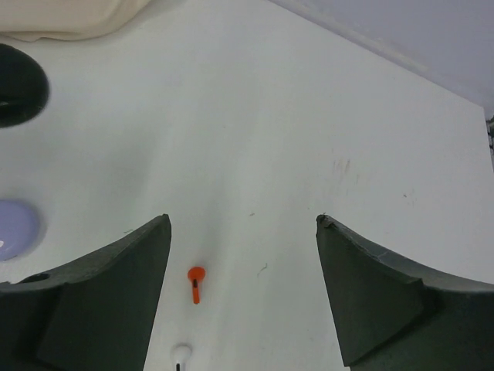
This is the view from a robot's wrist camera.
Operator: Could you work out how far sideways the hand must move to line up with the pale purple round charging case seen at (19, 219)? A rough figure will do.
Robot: That's 18 cm to the left.
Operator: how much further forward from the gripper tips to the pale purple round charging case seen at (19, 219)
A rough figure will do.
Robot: Roughly 5 cm ahead of the tips.
